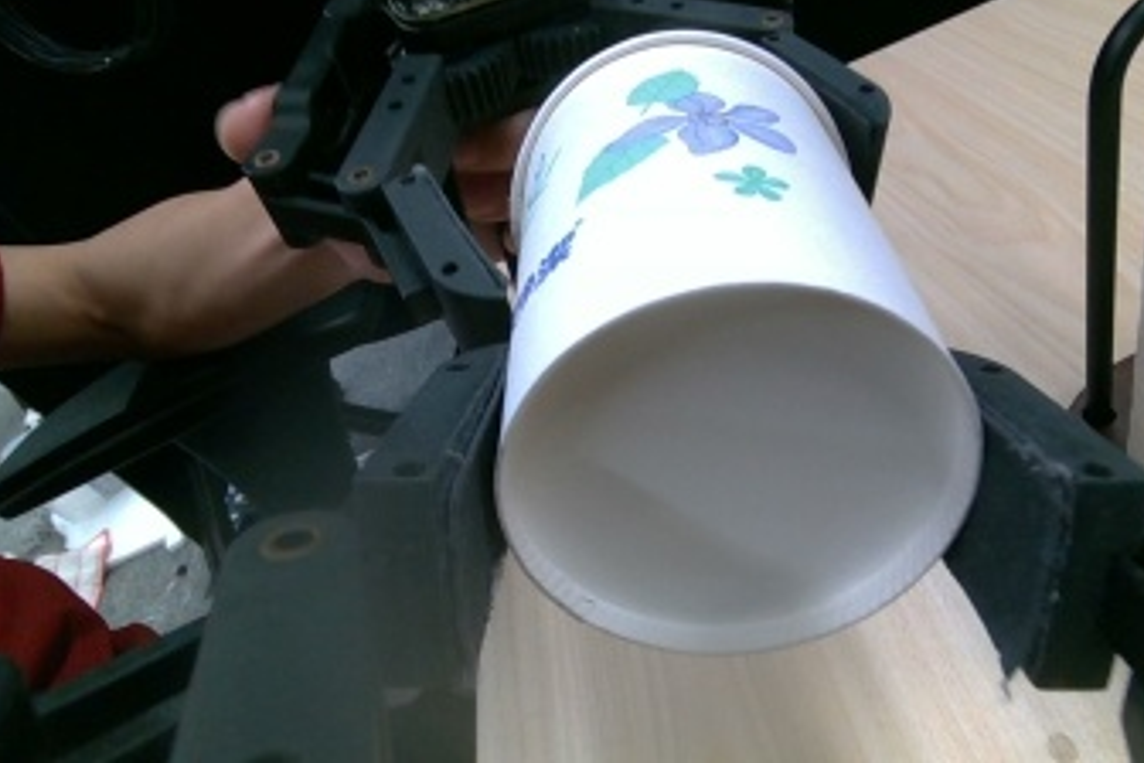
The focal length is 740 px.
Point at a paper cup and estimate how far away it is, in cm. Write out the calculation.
Location: (743, 430)
Endpoints: (502, 453), (893, 252)
Apparent size = √((893 − 502)² + (453 − 252)²) = 440 px
Actual size ≈ 4.1 cm
Distance from the camera = focal length × actual size / apparent size = 740 × 4.1 / 440 = 6.9 cm
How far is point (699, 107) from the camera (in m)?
0.087
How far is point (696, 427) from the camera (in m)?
0.066
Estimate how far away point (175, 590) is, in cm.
136.9
